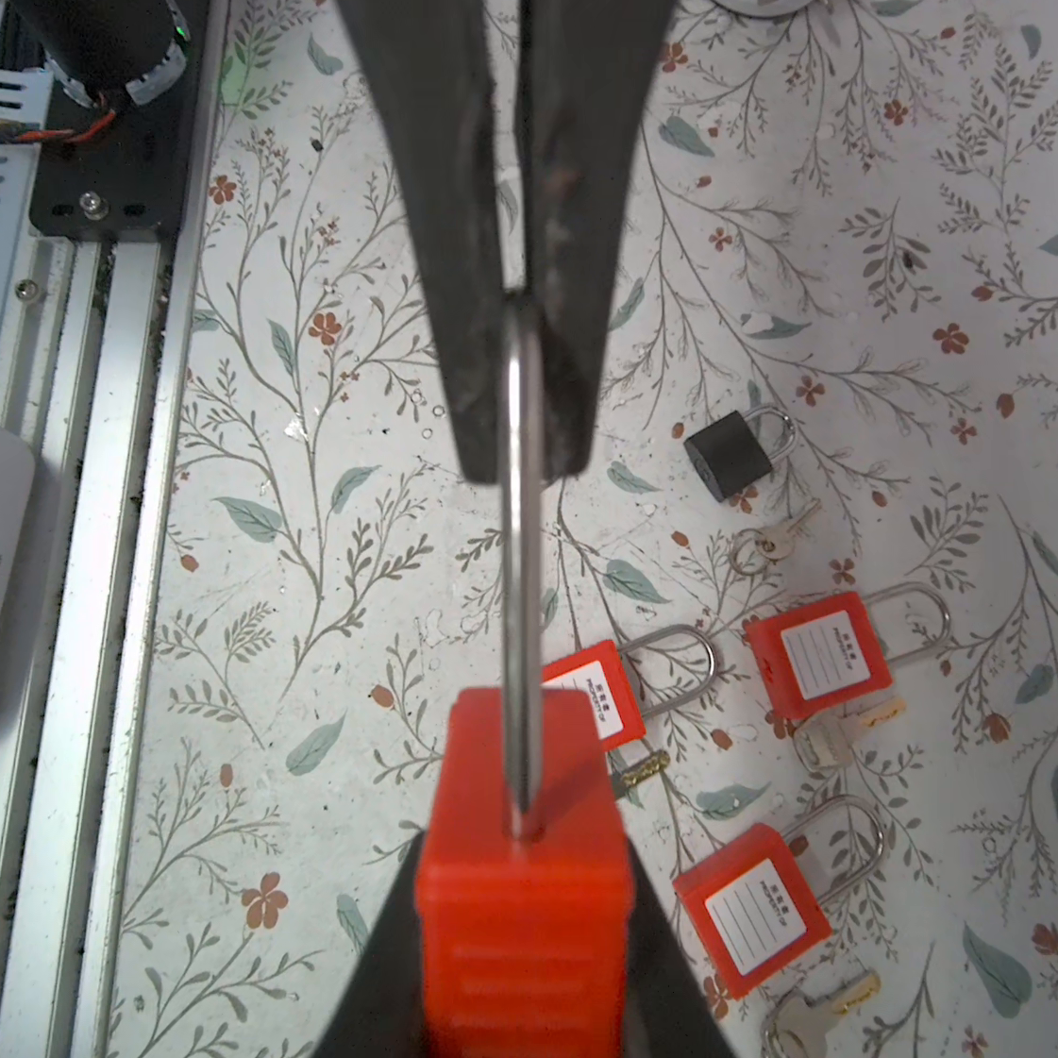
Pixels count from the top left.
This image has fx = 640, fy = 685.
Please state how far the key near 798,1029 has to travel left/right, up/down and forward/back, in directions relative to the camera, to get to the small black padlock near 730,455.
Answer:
1.4 cm to the left, then 21.4 cm up, then 4.1 cm forward
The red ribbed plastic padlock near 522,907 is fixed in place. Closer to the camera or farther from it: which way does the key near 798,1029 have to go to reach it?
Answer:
closer
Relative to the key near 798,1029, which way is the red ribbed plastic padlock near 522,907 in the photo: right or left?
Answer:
left
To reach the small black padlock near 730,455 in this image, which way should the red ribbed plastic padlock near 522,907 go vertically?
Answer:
up
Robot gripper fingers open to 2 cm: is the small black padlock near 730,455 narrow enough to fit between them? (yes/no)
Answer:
no
